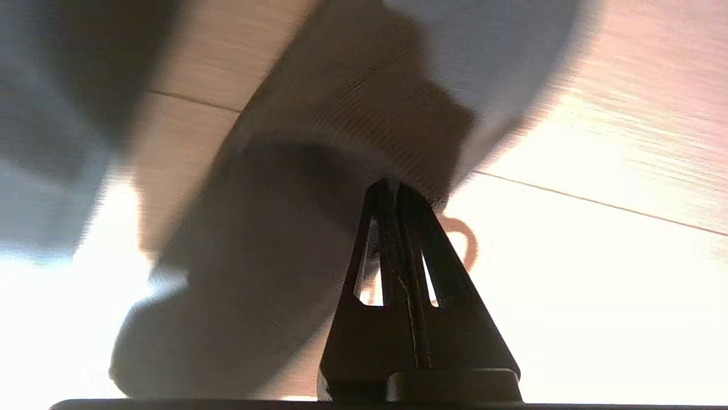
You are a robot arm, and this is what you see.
Question: Need the farther of the spot at pixel column 530, row 316 and the spot at pixel column 218, row 41 from the camera. Answer in a sentence.
Answer: Of the spot at pixel column 530, row 316 and the spot at pixel column 218, row 41, the more remote from the camera is the spot at pixel column 530, row 316.

Question: From the camera, how far is the spot at pixel column 682, row 115? I need it in cm. Answer in a sentence.
Answer: The distance from the camera to the spot at pixel column 682, row 115 is 20.9 centimetres.

Question: In this image, is the spot at pixel column 600, row 226 over 10 centimetres away from the camera? Answer yes or no.
Answer: yes

Question: Say the depth of the spot at pixel column 563, row 164. I need it in cm. Answer in a sentence.
Answer: The spot at pixel column 563, row 164 is at a depth of 19.8 centimetres.

Question: The spot at pixel column 700, row 83 — depth? I need it in cm. Answer in a sentence.
Answer: The z-distance from the camera to the spot at pixel column 700, row 83 is 20.5 centimetres.

Question: what is distance of the spot at pixel column 657, row 80 to the camera
I need it in cm. Answer in a sentence.
Answer: The depth of the spot at pixel column 657, row 80 is 19.8 centimetres.

